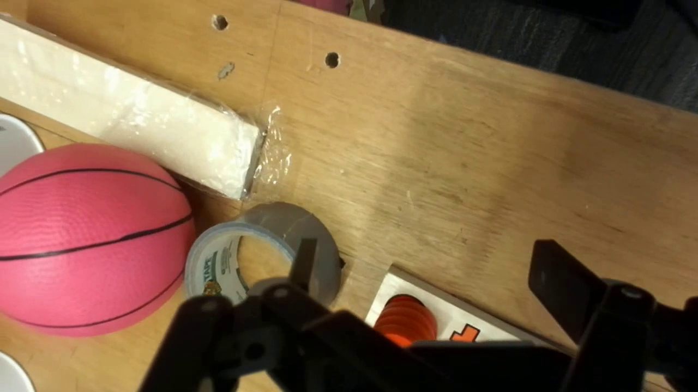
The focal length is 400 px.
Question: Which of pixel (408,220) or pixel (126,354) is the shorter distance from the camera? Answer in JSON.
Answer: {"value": "pixel (408,220)"}

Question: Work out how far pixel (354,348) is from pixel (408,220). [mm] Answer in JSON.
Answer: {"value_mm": 171}

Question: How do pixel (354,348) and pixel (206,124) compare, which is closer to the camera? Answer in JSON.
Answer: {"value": "pixel (354,348)"}

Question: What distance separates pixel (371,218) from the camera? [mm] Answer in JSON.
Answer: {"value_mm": 259}

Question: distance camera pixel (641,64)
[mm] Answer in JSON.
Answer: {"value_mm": 929}

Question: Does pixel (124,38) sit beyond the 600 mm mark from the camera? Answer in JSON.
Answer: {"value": false}

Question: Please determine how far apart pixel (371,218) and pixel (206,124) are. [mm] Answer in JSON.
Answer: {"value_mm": 122}

